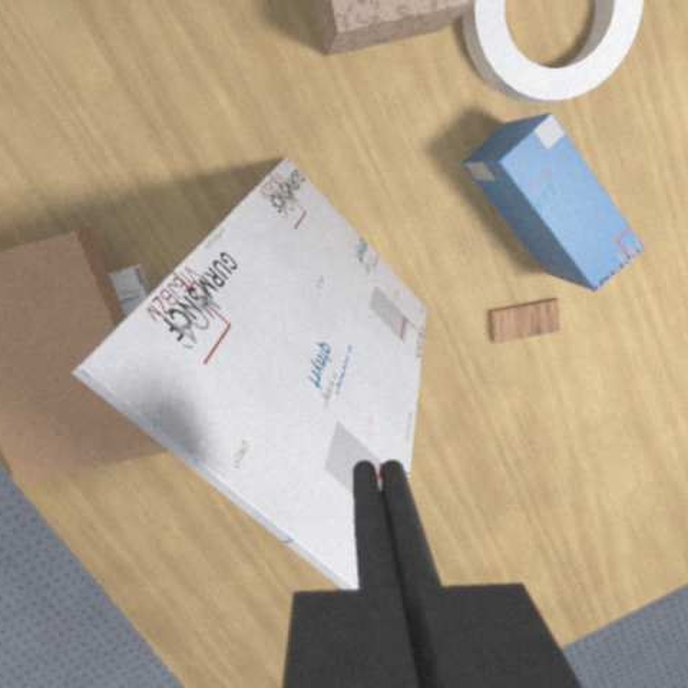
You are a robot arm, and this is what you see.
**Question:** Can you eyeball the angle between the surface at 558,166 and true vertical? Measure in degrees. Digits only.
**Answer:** 90

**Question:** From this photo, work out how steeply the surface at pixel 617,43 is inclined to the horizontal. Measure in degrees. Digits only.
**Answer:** 0

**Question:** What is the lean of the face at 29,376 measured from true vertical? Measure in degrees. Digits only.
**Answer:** 80

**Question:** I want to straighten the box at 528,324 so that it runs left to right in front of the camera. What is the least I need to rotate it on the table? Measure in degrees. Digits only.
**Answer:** 9

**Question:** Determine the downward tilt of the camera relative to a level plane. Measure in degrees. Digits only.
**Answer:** 72

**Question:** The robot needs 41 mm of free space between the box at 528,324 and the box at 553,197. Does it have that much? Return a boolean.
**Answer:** False

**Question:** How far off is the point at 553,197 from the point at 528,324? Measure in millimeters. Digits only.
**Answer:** 120

